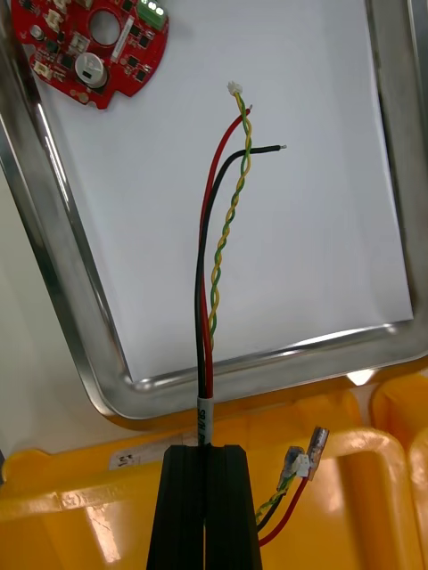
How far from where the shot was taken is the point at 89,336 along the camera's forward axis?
0.802ft

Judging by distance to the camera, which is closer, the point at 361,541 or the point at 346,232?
the point at 346,232

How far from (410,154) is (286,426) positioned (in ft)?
0.614

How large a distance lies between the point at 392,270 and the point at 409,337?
0.159ft

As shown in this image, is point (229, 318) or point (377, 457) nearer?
point (377, 457)

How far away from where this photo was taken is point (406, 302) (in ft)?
0.813

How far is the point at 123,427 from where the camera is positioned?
0.824 ft

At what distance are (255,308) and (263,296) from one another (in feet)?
0.035

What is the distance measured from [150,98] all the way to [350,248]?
0.168m

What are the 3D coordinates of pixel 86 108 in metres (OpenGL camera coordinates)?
(-0.078, 0.116, -0.229)

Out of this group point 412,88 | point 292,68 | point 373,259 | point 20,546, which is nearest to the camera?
point 412,88

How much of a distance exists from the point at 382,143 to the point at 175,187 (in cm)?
13.9

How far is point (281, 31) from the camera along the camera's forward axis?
0.216 m

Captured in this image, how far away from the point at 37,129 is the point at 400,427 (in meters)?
0.307

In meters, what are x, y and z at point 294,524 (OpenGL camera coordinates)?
(0.074, -0.202, -0.294)

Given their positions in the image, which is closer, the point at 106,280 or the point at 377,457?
the point at 377,457

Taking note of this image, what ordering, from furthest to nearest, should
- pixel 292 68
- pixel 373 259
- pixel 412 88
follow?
pixel 373 259 > pixel 292 68 > pixel 412 88

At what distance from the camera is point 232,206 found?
0.777 ft

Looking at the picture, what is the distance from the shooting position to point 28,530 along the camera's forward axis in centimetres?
28.7

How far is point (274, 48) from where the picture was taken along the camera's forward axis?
0.715 feet

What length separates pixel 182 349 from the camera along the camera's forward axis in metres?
0.263

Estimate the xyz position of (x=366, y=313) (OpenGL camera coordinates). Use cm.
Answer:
(11.5, -2.0, -25.2)

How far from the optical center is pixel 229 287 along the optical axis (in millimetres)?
252
